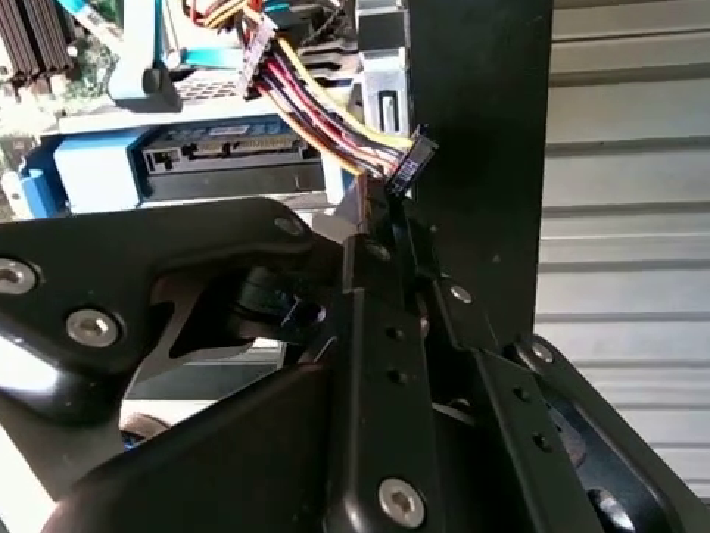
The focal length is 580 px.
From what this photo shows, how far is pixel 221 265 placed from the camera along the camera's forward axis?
0.103m

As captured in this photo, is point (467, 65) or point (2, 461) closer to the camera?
point (2, 461)

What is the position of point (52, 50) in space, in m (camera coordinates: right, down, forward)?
(-0.164, -0.117, 0.307)

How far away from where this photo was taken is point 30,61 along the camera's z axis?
1.018ft

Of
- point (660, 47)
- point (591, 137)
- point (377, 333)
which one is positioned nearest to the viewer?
point (377, 333)

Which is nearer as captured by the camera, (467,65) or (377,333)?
(377,333)

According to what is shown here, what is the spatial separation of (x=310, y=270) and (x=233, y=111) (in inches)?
3.60

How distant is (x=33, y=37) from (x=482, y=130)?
27.1cm

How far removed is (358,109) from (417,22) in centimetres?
4.6

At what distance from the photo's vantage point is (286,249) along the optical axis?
0.112 m

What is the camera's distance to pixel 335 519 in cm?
6.4

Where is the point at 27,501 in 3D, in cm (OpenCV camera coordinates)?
(-3.8, 2.8, 6.6)

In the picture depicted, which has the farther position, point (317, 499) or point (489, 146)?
point (489, 146)

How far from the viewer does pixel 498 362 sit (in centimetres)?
10.1

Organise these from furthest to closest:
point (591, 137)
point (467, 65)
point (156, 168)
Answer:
1. point (591, 137)
2. point (156, 168)
3. point (467, 65)

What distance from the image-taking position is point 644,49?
1.005 ft

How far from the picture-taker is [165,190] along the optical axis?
199mm

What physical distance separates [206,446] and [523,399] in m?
0.052

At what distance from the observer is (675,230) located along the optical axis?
35.7cm

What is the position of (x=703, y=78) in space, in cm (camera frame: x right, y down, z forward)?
(18.4, -9.9, 31.1)

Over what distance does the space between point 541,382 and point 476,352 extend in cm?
2.0

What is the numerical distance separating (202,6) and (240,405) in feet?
0.897

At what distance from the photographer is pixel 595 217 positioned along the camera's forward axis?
35.7 cm
